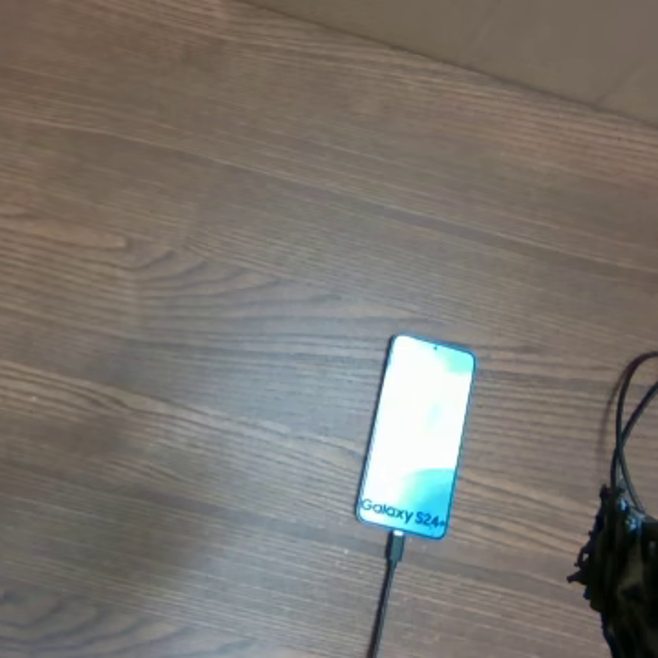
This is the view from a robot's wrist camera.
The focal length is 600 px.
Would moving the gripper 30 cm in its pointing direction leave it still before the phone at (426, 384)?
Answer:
Yes.
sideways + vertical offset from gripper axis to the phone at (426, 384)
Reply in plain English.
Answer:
To center the phone at (426, 384) on the tool axis, the gripper moves 13.2 cm right and 18.8 cm down.
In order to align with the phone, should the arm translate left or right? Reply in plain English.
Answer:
Relative to the gripper, the phone is on the right.
